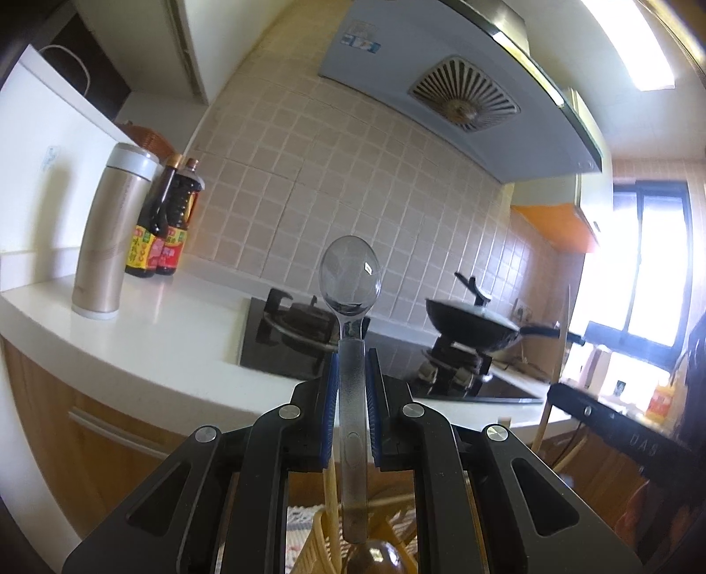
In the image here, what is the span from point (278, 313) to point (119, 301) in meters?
0.315

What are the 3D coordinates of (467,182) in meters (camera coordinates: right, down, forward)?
(0.455, -0.417, 0.958)

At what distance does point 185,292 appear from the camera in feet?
1.563

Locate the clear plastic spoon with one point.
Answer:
(350,283)

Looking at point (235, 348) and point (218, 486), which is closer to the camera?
point (218, 486)

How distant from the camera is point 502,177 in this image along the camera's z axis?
3.230ft

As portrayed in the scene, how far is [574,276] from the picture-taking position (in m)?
1.117

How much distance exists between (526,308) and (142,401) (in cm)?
145.6

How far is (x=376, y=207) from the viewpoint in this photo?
0.852 m

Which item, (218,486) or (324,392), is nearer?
(218,486)

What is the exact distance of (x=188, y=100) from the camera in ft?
1.857

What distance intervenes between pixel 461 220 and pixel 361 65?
0.673 m

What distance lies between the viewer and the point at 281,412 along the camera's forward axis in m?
0.078

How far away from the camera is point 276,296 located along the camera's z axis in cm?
53.2

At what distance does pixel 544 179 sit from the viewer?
886 millimetres

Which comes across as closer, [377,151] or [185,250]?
[185,250]

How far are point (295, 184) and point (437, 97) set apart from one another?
1.770ft

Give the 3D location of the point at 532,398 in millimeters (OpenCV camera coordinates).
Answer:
(463, 284, 545)
